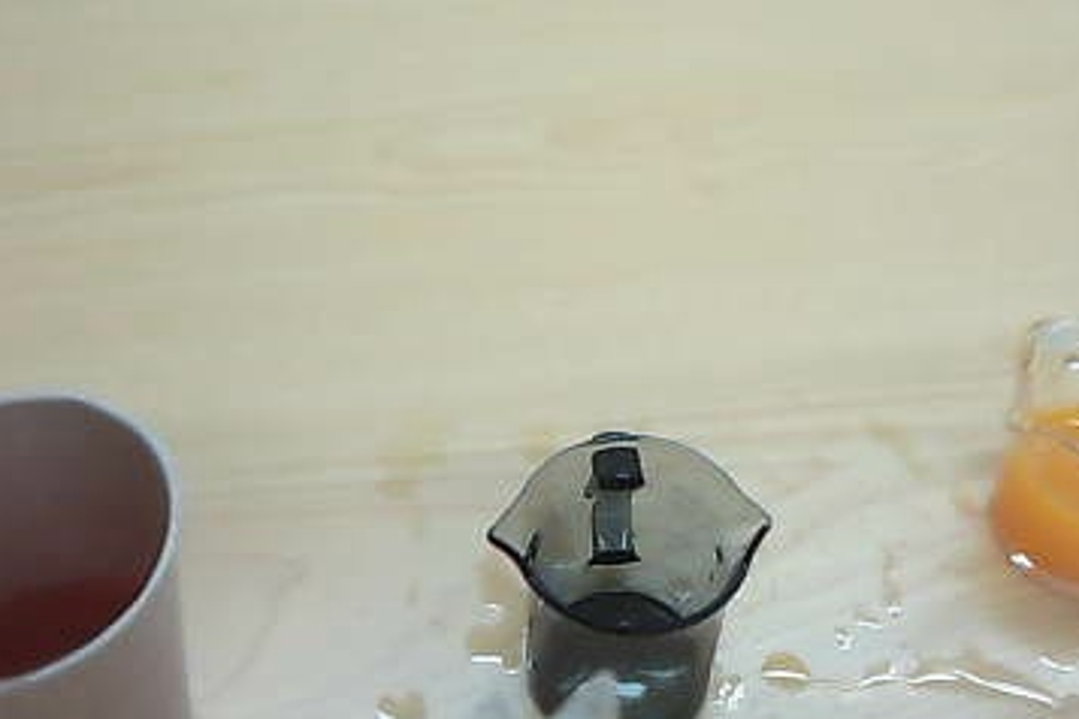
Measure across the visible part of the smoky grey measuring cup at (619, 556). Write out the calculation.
Real span ≈ 7.1 cm
Endpoints: (570, 692), (662, 440)
Span in the image = √((662 − 570)² + (692 − 440)²) = 268 px
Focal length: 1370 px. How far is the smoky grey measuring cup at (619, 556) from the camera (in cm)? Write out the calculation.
Depth = focal length × real span / span in the image = 1370 × 7.1 / 268 = 36.3 cm
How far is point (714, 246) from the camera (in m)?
0.50
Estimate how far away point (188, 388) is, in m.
0.43
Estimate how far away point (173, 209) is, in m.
0.50
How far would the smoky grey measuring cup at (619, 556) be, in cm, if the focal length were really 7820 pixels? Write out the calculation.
Depth = focal length × real span / span in the image = 7820 × 7.1 / 268 = 207.2 cm
